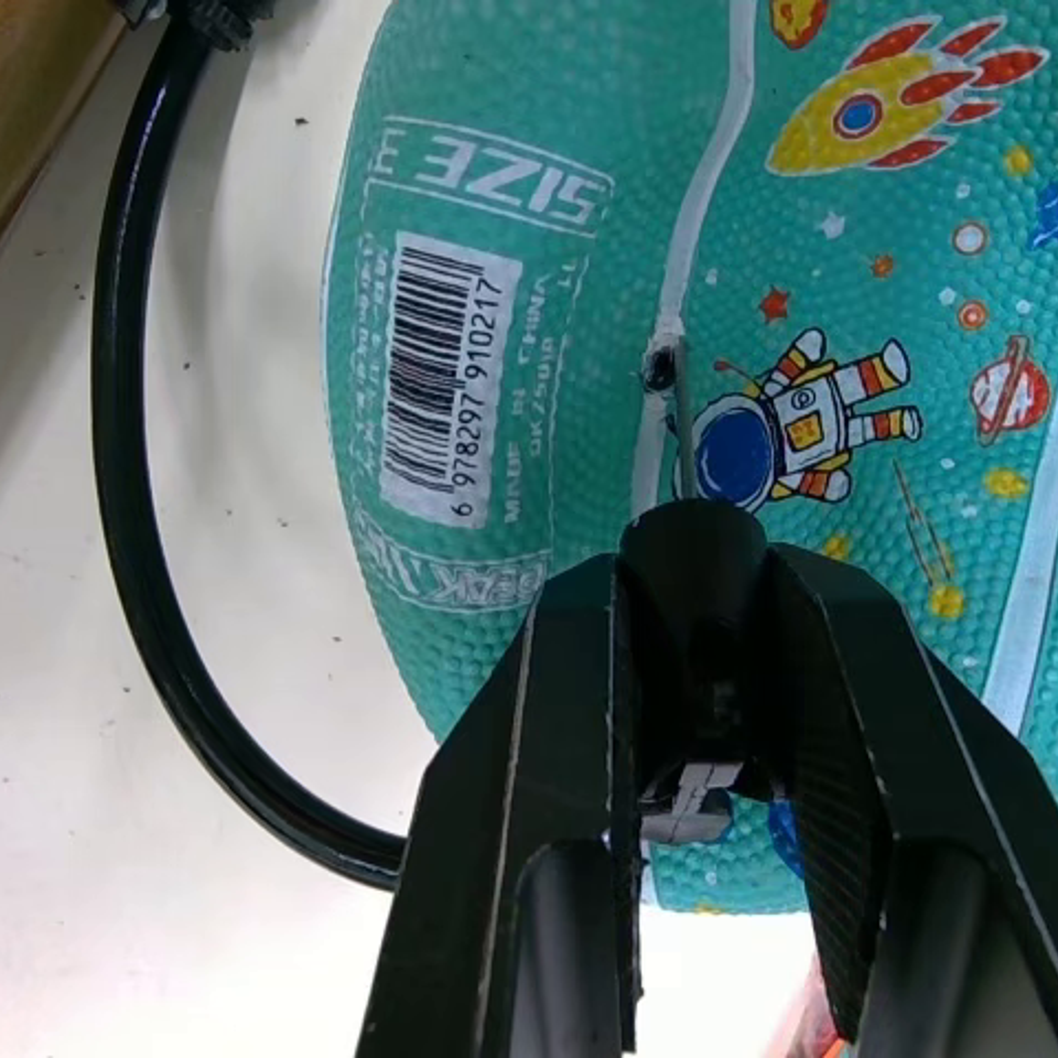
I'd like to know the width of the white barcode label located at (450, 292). It measures about 13 millimetres.
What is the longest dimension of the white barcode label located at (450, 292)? Estimated 33 millimetres.
